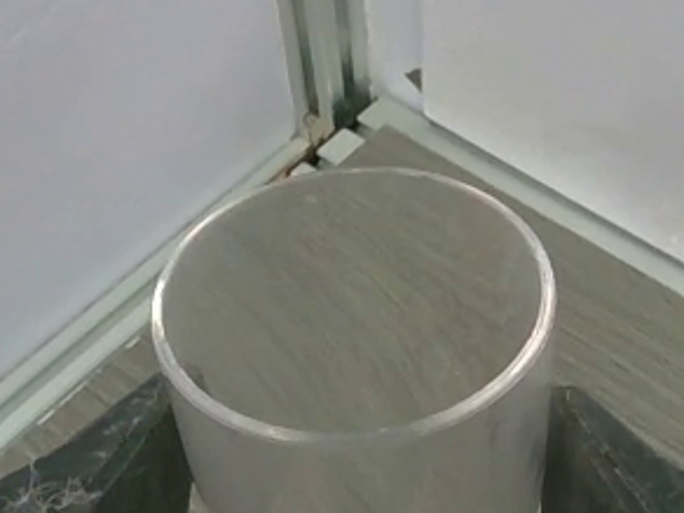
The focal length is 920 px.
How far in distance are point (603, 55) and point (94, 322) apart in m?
0.239

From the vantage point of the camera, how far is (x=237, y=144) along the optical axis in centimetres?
45.6

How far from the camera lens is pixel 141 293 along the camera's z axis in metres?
0.407

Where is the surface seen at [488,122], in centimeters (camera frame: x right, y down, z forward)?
(6.7, -6.1, 42.4)

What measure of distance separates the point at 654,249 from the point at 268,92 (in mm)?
197

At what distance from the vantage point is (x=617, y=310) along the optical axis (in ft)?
1.185

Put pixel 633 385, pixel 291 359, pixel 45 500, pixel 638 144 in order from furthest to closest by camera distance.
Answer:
pixel 638 144, pixel 633 385, pixel 291 359, pixel 45 500

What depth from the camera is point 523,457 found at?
12.0cm

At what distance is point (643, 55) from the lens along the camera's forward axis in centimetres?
33.8

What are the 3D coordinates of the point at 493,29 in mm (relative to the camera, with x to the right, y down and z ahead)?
(63, -94, 385)

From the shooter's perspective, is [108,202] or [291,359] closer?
[291,359]

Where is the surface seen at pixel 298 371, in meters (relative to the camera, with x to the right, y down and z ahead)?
(-0.007, 0.019, 0.153)

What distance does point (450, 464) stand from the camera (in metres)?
0.109

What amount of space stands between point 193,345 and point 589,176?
29.8 centimetres

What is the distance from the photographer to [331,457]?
0.344 ft

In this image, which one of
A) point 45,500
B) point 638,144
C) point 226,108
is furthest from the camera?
point 226,108

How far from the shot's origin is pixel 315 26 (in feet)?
1.423

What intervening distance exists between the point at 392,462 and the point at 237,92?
13.83 inches

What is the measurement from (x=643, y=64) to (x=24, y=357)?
0.936 ft

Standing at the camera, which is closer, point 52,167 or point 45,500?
point 45,500

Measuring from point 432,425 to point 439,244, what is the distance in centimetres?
4.2

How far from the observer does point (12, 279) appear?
1.290 feet

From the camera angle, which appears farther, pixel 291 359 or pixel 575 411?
pixel 291 359
